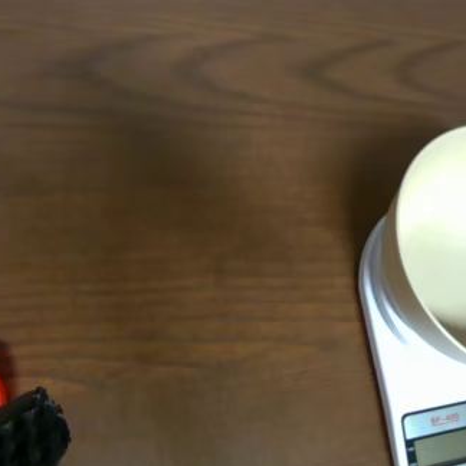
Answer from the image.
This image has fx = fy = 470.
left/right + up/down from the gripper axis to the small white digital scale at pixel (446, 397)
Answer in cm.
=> 11.3 to the right / 16.2 down
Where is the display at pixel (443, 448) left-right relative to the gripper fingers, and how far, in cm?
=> 10.8 to the right
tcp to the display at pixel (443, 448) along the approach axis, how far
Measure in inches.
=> 6.4
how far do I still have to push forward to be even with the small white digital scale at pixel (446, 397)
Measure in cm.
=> 18.4
